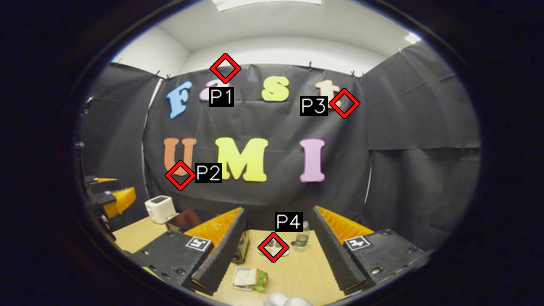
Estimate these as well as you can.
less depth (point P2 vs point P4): point P4
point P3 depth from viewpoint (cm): 80.9
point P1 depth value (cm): 84.7
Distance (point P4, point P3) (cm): 109.7
